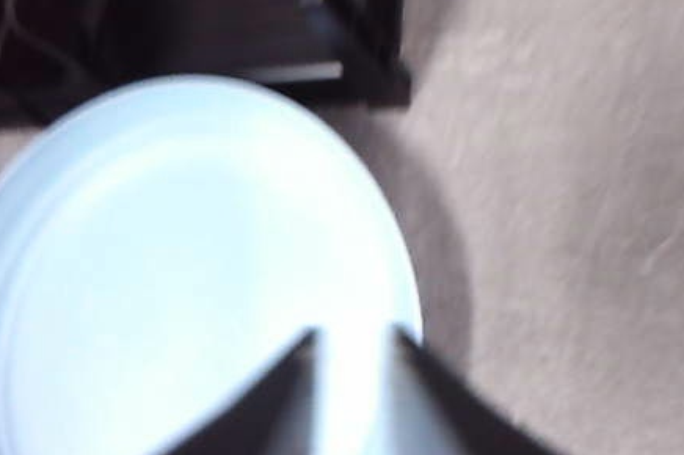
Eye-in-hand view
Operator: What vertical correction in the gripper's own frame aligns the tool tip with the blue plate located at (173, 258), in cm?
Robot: 4.5 cm down.
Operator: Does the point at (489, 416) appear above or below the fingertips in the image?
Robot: Below.
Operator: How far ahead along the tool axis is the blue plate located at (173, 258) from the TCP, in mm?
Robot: Roughly 132 mm.
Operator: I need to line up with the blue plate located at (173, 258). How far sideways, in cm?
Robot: 7.0 cm to the left.
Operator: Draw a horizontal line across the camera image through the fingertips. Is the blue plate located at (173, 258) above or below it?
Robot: Above.
